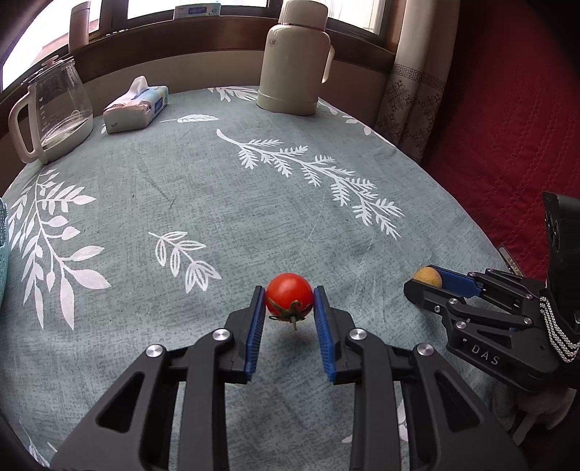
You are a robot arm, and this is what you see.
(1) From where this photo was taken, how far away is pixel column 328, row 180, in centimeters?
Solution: Somewhere near 25 cm.
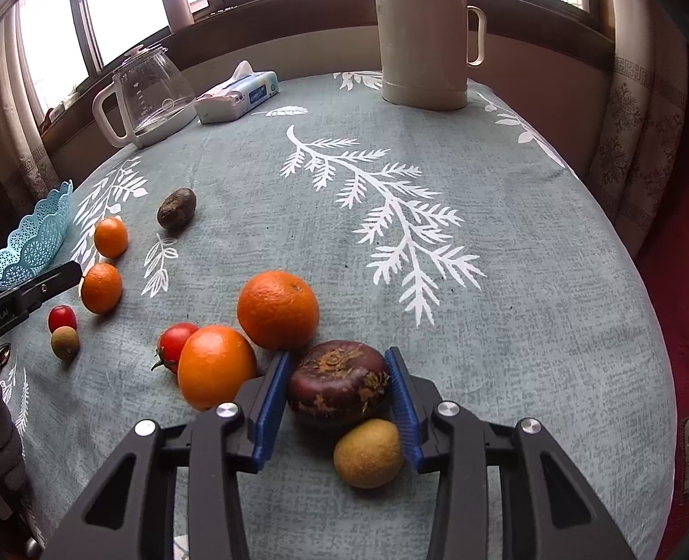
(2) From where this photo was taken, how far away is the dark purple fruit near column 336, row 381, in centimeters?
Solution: Somewhere near 10 cm.
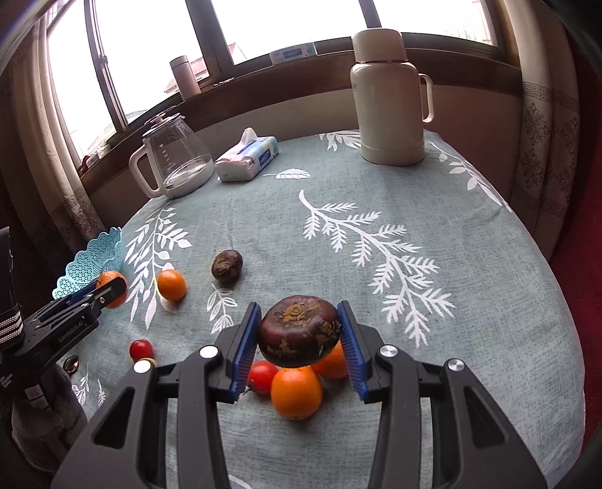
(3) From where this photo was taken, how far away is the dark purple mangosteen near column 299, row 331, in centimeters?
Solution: Somewhere near 9 cm.
